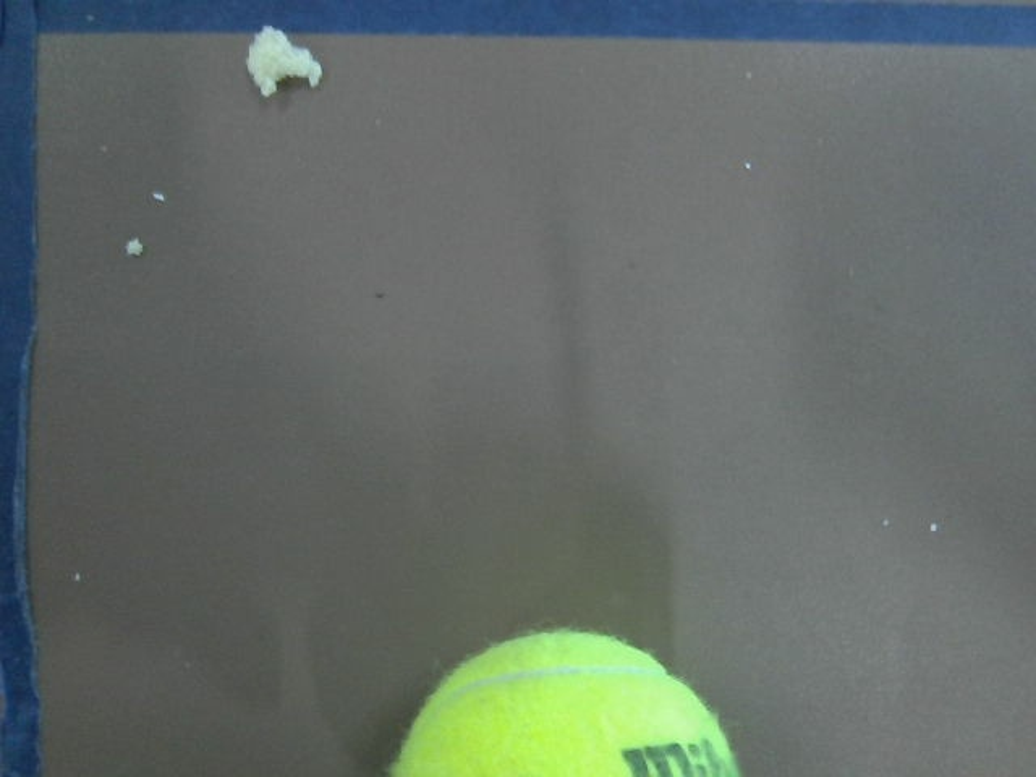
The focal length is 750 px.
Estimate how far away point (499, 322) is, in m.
0.177
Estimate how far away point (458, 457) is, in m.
0.178
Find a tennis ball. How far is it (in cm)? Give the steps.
Pixel: (552, 703)
Endpoints: (426, 704), (703, 704)
Size in the image = 703 − 426 = 277 px
Real size ≈ 5.6 cm
Distance = focal length × real size / size in the image = 750 × 5.6 / 277 = 15.2 cm
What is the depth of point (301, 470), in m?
0.177
